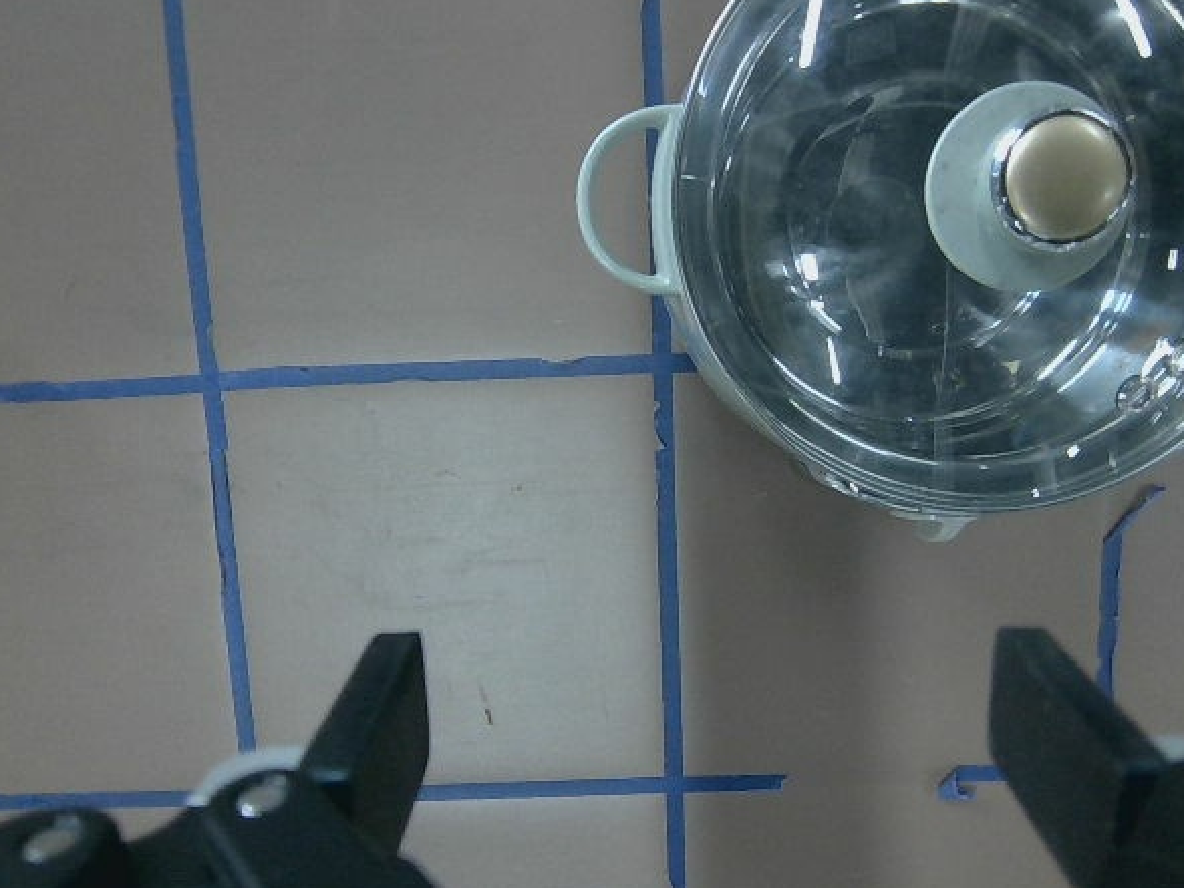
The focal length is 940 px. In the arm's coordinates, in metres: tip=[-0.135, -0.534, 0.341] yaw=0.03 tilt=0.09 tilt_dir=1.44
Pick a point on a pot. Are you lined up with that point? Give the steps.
Pot: at (784, 413)
Going straight down, the gripper lands at: (667, 426)
Error right in the picture ≈ 0.042 m
Error up in the picture ≈ 0.020 m
Picture right, in the arm's axes = (cos(yaw), sin(yaw)) = (cos(0.03), sin(0.03)) = (1.000, 0.030)
Picture up, in the arm's axes = (-sin(yaw), cos(yaw)) = (-0.030, 1.000)
Move = error right · picture right + error up · picture up = 0.042 · (1.000, 0.030) + 0.020 · (-0.030, 1.000) = (0.041, 0.021) m
Goal = tip + move = (-0.135, -0.534) + (0.041, 0.021) = (-0.094, -0.513) m
Length of the move = √(0.041² + 0.021²) = 0.046 m
Lined up (within 0.02 m)? 0.046 ≥ 0.02, so no
